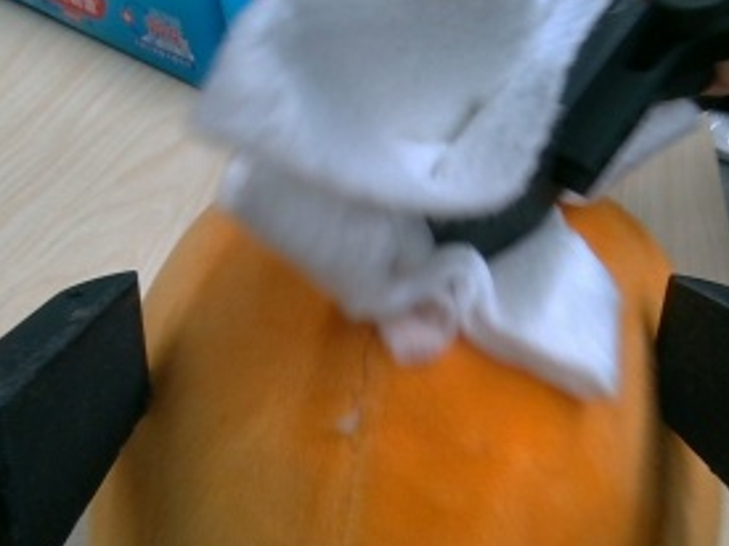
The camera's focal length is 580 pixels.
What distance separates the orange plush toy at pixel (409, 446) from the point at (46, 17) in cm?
33.4 centimetres

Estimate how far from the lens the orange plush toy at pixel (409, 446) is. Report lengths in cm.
8.0 centimetres

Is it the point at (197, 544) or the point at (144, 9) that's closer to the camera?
The point at (197, 544)

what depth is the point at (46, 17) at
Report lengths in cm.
30.7 centimetres

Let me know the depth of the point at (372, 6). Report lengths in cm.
6.7 centimetres

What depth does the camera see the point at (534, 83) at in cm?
7.1 centimetres

